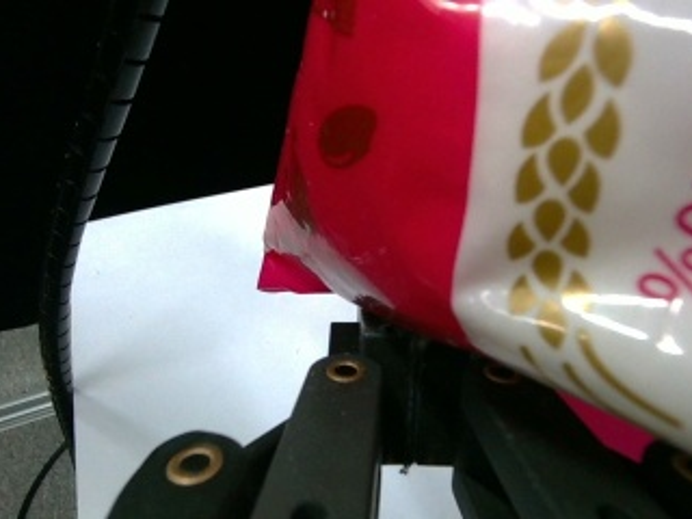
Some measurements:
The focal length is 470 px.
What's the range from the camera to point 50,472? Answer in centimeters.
91.2

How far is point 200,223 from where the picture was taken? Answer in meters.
0.386

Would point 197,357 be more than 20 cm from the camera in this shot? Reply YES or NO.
YES.

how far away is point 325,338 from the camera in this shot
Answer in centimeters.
26.6

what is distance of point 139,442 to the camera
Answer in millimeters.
213

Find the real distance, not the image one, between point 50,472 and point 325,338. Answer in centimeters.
93.3

